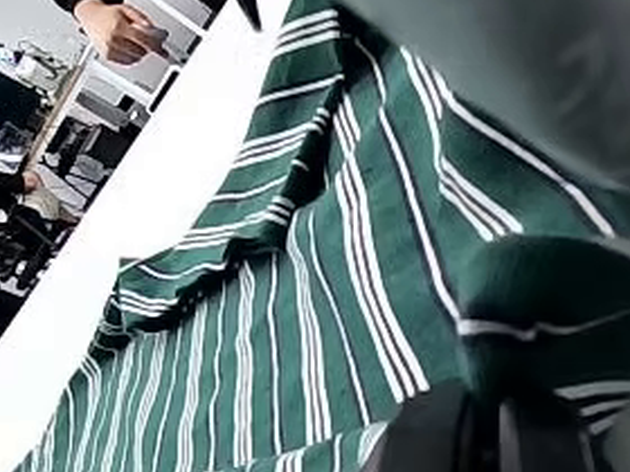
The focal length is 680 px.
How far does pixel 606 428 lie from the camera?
109 mm

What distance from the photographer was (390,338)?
0.17 meters

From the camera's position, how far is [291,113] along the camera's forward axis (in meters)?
0.33

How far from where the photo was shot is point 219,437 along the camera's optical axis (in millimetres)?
227

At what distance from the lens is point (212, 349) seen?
0.905 ft

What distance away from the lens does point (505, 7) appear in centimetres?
7.9

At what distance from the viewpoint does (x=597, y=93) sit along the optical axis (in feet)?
0.27

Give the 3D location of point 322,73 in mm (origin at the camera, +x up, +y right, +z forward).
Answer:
(70, 5, 315)

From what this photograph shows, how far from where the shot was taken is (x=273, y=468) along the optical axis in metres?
0.18

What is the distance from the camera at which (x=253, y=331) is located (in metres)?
0.25
